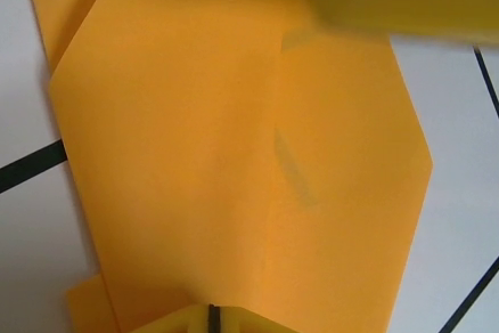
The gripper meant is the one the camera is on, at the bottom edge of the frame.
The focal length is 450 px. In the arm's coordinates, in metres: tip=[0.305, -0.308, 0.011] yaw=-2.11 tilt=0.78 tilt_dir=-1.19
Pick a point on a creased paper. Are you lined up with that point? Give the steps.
Creased paper: pixel (232, 118)
Spot straight below the gripper: (204, 326)
Error right in the picture ~ 0.006 m
Error up in the picture ~ 0.046 m
Picture right, in the arm's axes = (cos(yaw), sin(yaw)) = (cos(-2.11), sin(-2.11)) = (-0.513, -0.858)
Picture up, in the arm's axes = (-sin(yaw), cos(yaw)) = (0.858, -0.513)
Move = error right * picture right + error up * picture up = 0.006 * (-0.513, -0.858) + 0.046 * (0.858, -0.513) = (0.036, -0.029) m
New position = tip + move = (0.305, -0.308) + (0.036, -0.029) = (0.341, -0.337) m
Length of the move = sqrt(0.036**2 + (-0.029)**2) = 0.046 m
Lined up (within 0.02 m)? 0.046 >= 0.02, so no
